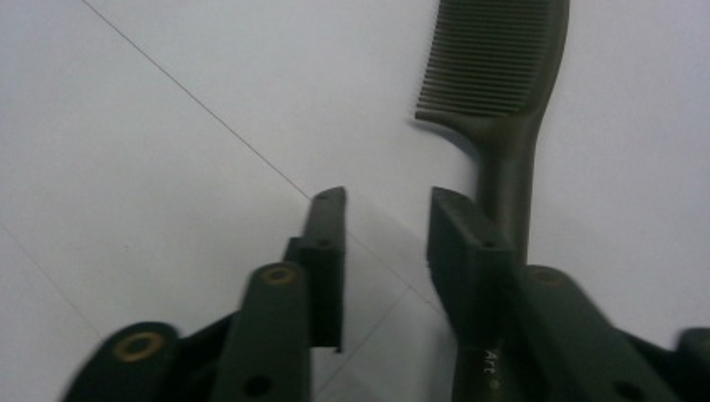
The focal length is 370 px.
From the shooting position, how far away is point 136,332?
5.9 cm

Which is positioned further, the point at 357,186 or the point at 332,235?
the point at 357,186

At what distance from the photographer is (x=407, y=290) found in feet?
0.438

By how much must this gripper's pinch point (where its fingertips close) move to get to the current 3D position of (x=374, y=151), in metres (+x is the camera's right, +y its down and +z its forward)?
(-0.001, -0.026, 0.032)

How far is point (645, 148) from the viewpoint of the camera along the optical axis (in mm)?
138

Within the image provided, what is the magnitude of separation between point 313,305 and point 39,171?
0.150 m

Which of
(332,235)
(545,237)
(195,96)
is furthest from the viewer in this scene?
(195,96)

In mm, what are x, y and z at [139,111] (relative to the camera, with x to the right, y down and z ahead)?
(-92, -38, 155)

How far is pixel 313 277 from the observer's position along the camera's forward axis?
0.248 ft

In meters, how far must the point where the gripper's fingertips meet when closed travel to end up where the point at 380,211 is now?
0.028

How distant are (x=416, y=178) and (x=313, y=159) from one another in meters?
0.041

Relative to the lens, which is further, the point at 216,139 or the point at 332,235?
the point at 216,139

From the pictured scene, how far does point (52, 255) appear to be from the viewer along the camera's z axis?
0.145m

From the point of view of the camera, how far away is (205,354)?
0.064 m

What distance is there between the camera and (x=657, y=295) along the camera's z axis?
0.127 meters

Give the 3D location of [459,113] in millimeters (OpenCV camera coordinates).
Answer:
(40, -33, 139)

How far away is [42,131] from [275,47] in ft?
0.351

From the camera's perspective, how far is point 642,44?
14.6 cm

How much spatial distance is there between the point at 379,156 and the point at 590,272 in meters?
0.088

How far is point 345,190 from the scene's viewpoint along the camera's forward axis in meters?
0.142

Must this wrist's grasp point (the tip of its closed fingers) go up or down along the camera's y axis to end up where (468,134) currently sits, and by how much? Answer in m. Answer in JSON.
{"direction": "up", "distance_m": 0.031}

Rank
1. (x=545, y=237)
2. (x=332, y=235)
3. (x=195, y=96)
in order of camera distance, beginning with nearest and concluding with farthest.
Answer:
1. (x=332, y=235)
2. (x=545, y=237)
3. (x=195, y=96)

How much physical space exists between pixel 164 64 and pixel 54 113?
0.053 m

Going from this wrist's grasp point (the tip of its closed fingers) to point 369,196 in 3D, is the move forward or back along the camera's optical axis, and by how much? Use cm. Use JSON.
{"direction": "forward", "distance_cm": 2.9}

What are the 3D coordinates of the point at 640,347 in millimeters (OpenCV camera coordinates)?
(48, 25, 61)

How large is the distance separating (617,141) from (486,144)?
54 millimetres

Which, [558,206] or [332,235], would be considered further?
[558,206]
